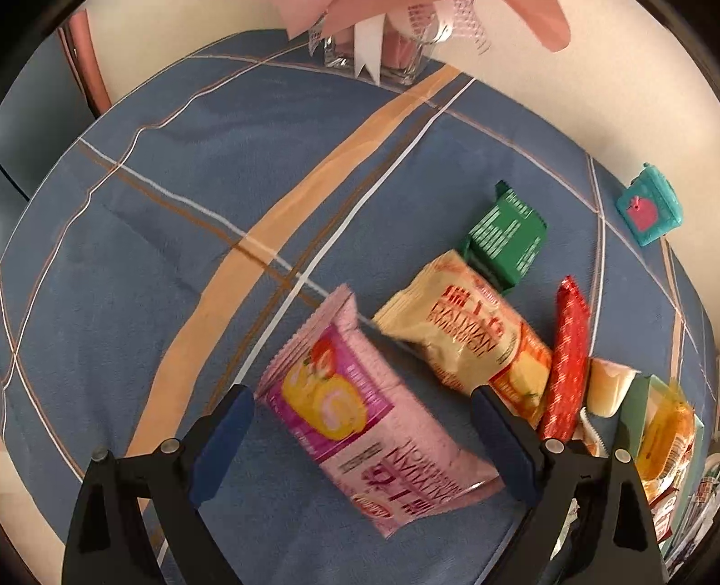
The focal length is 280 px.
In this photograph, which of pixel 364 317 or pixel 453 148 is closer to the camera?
pixel 364 317

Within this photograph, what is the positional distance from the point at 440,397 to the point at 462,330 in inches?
1.57

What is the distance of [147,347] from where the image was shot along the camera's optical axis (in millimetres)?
119

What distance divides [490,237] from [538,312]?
63 millimetres

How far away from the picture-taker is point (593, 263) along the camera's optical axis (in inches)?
7.00

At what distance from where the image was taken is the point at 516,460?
0.06m

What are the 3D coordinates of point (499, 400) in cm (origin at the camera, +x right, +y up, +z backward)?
(5.2, -3.9, -8.8)

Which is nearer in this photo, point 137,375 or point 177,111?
point 137,375

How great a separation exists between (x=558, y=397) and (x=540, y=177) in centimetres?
20.1

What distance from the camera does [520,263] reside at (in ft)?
0.45

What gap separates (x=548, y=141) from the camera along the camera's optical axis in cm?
24.4

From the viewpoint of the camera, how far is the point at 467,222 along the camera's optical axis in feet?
0.56

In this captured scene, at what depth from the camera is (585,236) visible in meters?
0.19

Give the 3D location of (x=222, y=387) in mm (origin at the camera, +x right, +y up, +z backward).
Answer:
(-67, -45, -118)

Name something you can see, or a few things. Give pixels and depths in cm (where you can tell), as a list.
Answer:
- cream bread packet (465,334): 11.3 cm
- green packet (506,234): 14.3 cm
- blue checked cloth (188,189): 15.9 cm
- red packet (568,357): 11.7 cm
- pink cake packet (374,435)

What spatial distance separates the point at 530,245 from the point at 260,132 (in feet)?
0.69

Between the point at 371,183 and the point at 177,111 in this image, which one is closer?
the point at 371,183

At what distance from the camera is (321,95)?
21.6 cm
